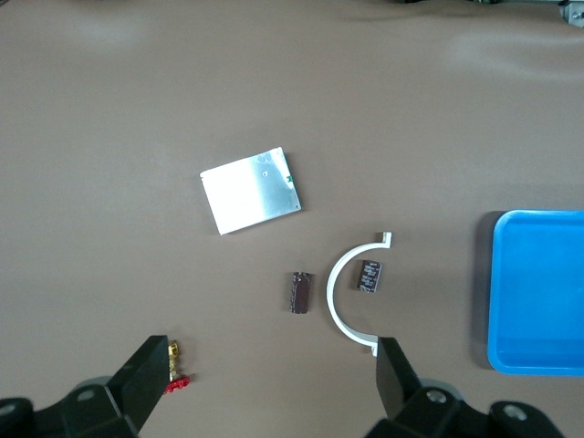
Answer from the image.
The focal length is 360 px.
For the next grasp on the white curved strip, shift left or shift right? Answer: right
How far does the hand need to go straight ahead to be even with the white curved strip, in inches? Answer: 15.3 in
